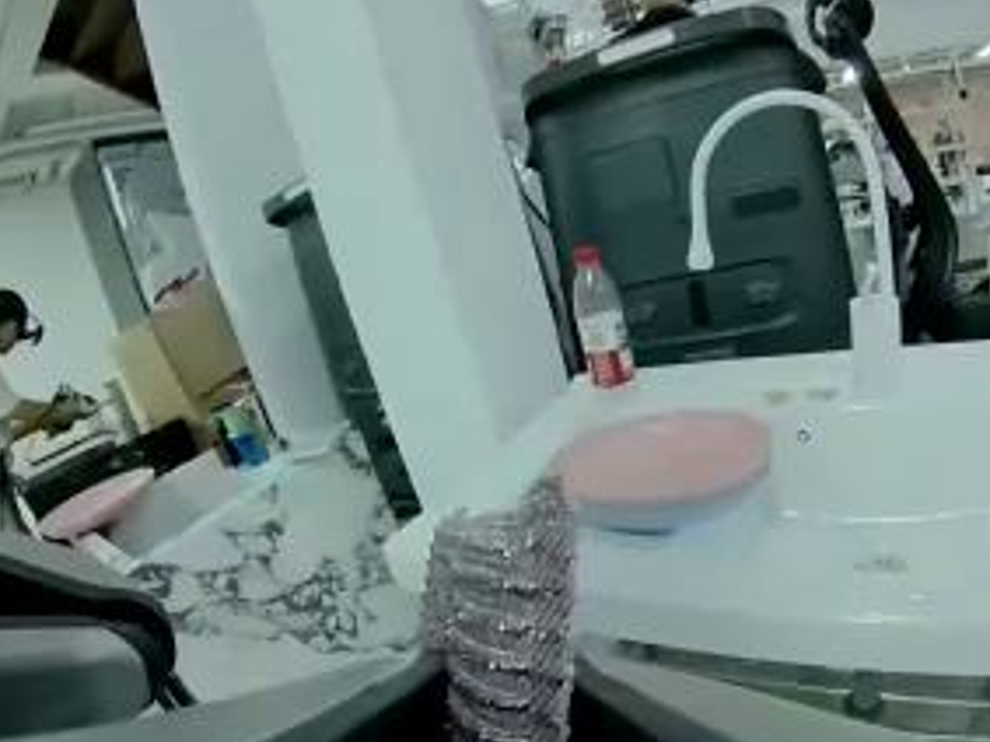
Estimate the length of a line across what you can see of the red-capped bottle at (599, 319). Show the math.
Actual span ≈ 20.0 cm
Endpoints: (583, 246), (614, 386)
Span in the image = √((614 - 583)² + (386 - 246)²) = 143 px
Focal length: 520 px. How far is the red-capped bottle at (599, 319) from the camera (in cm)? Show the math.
Distance = focal length · actual span / span in the image = 520 · 20.0 / 143 = 72.7 cm
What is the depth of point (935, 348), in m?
0.561
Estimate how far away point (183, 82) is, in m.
1.315
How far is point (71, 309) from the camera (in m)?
2.822
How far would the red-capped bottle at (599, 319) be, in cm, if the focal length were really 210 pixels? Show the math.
Distance = focal length · actual span / span in the image = 210 · 20.0 / 143 = 29.4 cm
